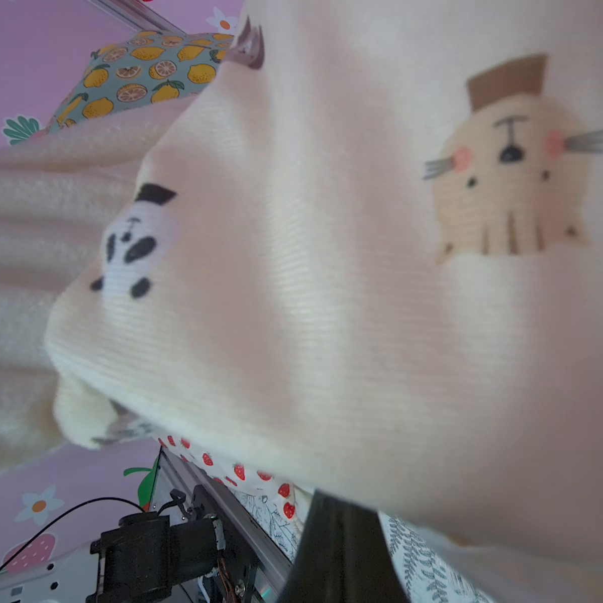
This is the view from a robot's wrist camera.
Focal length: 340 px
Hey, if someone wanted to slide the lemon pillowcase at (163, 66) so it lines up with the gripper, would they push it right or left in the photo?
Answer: right
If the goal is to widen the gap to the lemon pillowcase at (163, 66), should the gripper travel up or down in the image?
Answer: down
